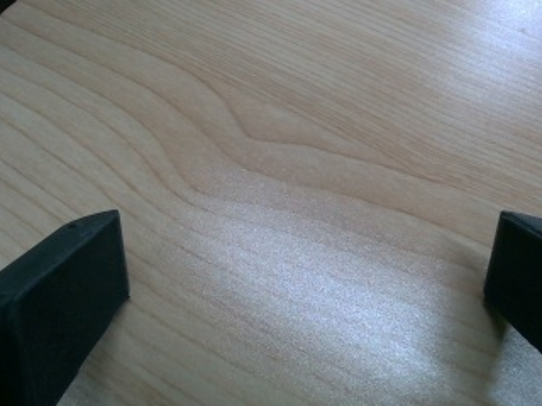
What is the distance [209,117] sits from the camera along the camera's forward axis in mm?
122

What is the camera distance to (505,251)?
0.257 feet

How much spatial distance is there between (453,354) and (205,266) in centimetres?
6.6

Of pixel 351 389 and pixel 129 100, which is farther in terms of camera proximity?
pixel 129 100

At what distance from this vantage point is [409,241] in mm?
103

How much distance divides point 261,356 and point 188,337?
1.9cm

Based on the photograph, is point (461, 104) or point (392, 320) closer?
point (392, 320)

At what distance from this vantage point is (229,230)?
0.104m

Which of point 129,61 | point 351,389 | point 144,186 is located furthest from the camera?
point 129,61

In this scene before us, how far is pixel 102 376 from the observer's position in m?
0.088

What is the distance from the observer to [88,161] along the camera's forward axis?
0.376ft

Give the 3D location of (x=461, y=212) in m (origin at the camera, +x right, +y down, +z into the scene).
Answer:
(0.055, 0.003, 0.106)

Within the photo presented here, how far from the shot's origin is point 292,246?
102mm

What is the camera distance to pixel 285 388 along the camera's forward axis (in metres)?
0.087

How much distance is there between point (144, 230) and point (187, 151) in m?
0.028

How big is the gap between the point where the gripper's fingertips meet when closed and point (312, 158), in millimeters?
21

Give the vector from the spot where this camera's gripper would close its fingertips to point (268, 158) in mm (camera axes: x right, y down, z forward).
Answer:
(-10, -20, 3)

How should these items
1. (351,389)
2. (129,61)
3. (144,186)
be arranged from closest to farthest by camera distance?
1. (351,389)
2. (144,186)
3. (129,61)

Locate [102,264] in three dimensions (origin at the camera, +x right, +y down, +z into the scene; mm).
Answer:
(-34, 13, 75)

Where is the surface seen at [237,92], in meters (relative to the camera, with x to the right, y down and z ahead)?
(-0.011, -0.038, 0.127)

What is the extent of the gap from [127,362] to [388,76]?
120 mm

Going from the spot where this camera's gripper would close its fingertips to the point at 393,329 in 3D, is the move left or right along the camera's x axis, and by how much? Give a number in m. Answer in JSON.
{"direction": "right", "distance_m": 0.022}

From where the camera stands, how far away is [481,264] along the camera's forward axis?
0.100m

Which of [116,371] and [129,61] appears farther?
[129,61]

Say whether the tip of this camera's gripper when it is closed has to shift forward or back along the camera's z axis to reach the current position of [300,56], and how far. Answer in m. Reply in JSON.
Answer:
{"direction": "forward", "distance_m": 0.021}

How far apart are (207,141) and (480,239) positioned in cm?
8.6

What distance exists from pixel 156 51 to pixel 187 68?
0.015 metres
